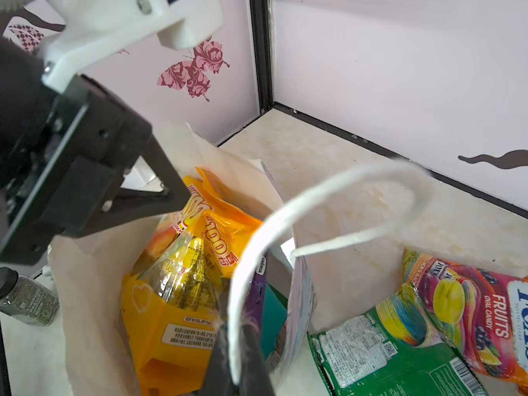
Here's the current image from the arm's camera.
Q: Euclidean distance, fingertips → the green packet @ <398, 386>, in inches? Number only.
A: 11.3
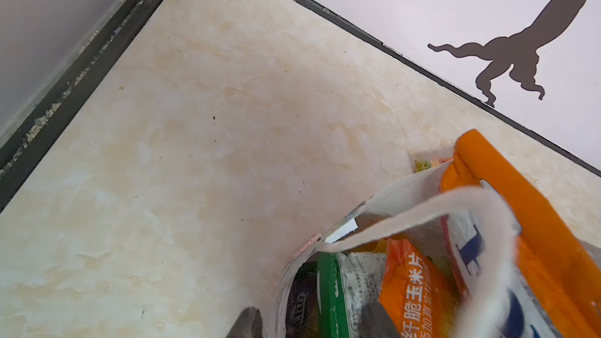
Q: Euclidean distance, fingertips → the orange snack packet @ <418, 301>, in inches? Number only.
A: 4.1
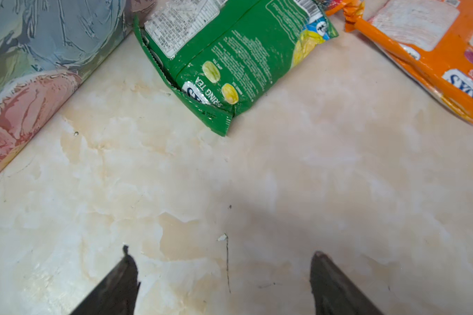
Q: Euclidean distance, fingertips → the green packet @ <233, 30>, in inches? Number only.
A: 6.5
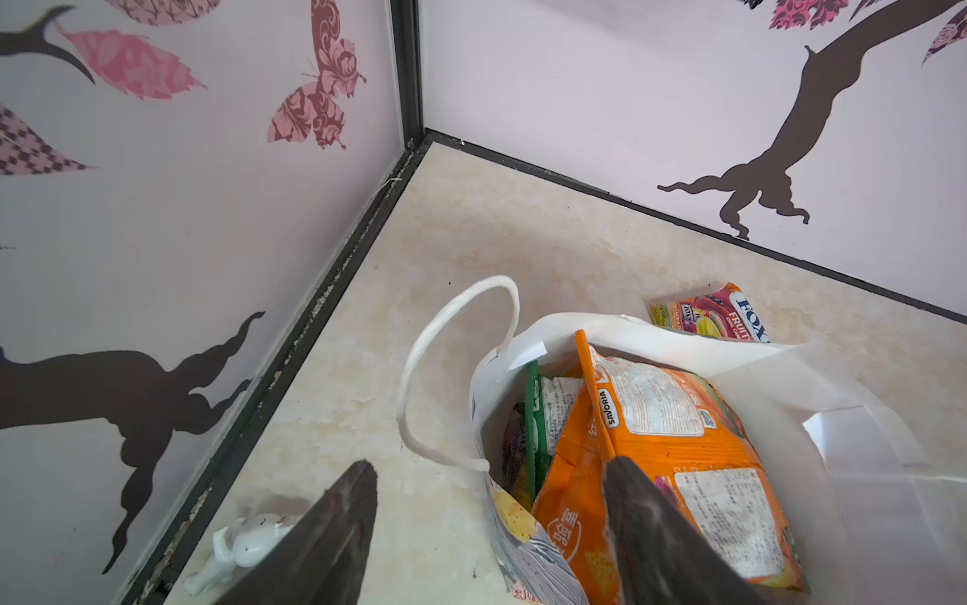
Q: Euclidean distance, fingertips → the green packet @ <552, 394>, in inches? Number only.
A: 6.3
